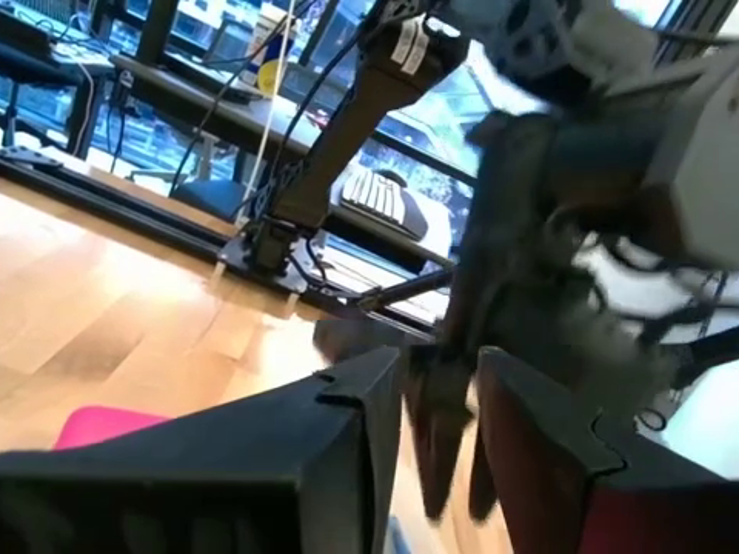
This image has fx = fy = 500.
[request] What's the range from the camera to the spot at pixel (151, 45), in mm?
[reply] 1027 mm
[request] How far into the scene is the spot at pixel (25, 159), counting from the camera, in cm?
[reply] 68.2 cm
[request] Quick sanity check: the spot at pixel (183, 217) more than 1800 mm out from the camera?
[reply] No
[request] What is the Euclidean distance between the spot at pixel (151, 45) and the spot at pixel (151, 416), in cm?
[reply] 91.7 cm
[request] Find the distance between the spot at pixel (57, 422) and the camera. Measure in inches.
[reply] 14.3 in
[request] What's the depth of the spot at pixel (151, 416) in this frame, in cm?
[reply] 37.6 cm
